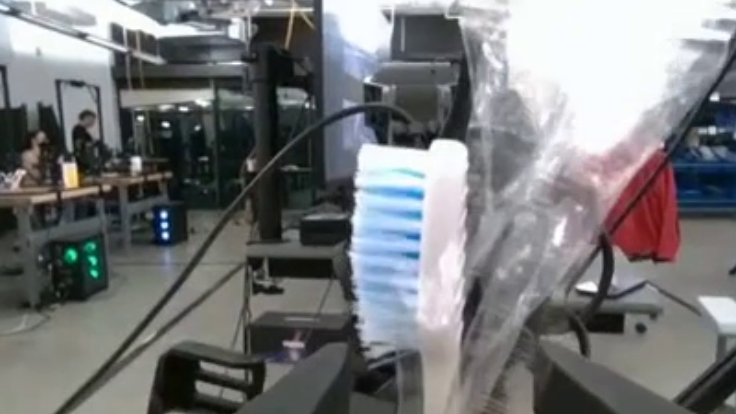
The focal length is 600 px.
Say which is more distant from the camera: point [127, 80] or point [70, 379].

point [127, 80]

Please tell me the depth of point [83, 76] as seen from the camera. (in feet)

18.2 feet

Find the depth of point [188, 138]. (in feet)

19.2 feet

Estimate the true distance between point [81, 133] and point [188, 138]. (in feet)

3.1 feet

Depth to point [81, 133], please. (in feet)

17.6 feet

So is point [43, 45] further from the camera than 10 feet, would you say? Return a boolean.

true

